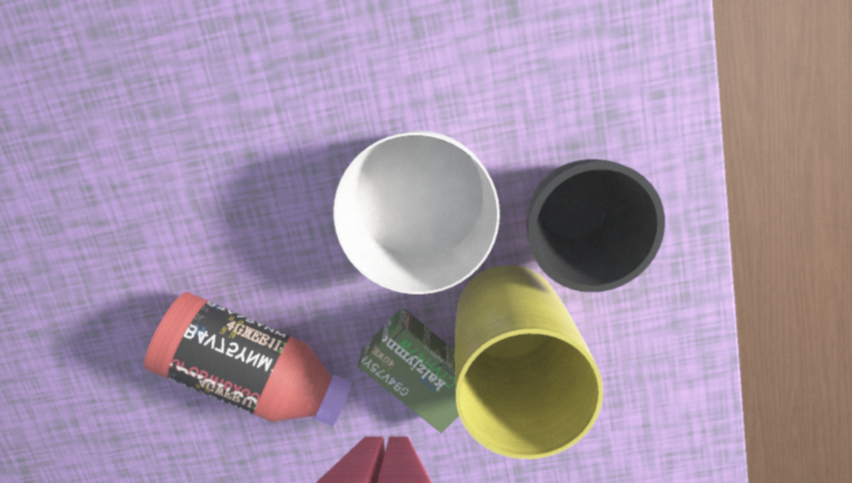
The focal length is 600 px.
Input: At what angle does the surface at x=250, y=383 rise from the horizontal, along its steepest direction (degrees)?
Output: 11 degrees
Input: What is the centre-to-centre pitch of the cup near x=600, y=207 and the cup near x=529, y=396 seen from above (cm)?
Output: 8 centimeters
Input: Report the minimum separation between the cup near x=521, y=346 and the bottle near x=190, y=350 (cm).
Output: 7 centimeters
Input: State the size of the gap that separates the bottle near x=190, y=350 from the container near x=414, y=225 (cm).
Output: 7 centimeters
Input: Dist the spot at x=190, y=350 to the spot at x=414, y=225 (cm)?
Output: 15 centimeters
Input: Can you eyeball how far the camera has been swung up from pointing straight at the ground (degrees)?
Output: 17 degrees
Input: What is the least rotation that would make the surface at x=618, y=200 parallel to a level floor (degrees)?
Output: 73 degrees
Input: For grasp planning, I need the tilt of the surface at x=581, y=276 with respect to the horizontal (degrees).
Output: 84 degrees
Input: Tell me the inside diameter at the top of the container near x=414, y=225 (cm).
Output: 9 centimeters
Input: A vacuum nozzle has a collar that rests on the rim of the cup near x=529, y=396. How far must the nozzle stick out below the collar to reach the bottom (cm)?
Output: 10 centimeters
